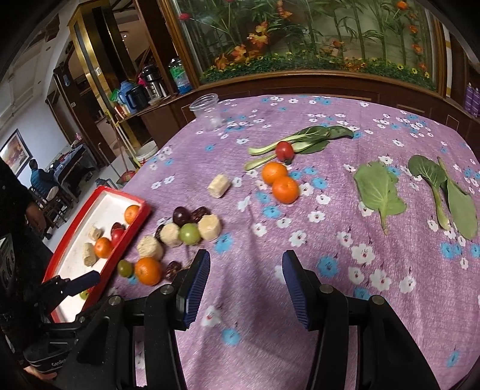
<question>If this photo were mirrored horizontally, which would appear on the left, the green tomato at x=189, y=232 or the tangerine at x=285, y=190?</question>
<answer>The tangerine</answer>
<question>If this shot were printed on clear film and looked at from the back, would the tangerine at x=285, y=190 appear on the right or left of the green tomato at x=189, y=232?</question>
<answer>Left</answer>
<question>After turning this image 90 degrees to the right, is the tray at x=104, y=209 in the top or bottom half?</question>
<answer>Top</answer>
